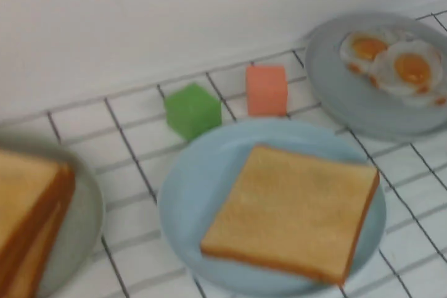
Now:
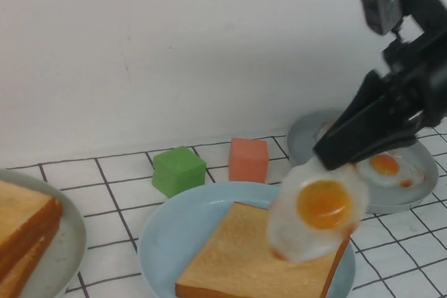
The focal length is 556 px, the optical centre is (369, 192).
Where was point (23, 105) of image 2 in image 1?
[17, 54]
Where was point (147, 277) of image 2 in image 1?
[168, 239]
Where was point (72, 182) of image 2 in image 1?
[84, 129]
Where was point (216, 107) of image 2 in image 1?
[228, 27]
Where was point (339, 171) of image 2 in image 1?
moved
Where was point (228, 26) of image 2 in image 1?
out of view
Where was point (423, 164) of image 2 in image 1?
out of view
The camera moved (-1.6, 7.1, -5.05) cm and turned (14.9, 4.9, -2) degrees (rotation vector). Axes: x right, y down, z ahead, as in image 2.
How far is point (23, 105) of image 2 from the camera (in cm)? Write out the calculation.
Match in image 1: (17, 54)
Lens distortion: small
Corrected for the turn = (17, 54) rotated by (-14.9, -4.9, 2) degrees = (-37, 184)
Disparity in y = 184 - 105 = 79 px
Pixels from centre = 184 - 192 = -8 px
Depth = (focal length × move down - pixels from centre × move ahead) / disparity = (556 × 7.1 - (-8) × (-5.05)) / 79 = (3947.6 - 40.4) / 79 = 3907.2 / 79 = 49.5 cm
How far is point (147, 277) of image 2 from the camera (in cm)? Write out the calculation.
Match in image 1: (168, 239)
Lens distortion: small
Corrected for the turn = (168, 239) rotated by (-14.9, -4.9, 2) degrees = (94, 387)
Disparity in y = 387 - 277 = 110 px
Pixels from centre = 387 - 192 = 195 px
Depth = (focal length × move down - pixels from centre × move ahead) / disparity = (556 × 7.1 - 195 × (-5.05)) / 110 = (3947.6 - (-984.75)) / 110 = 4932.35 / 110 = 44.8 cm
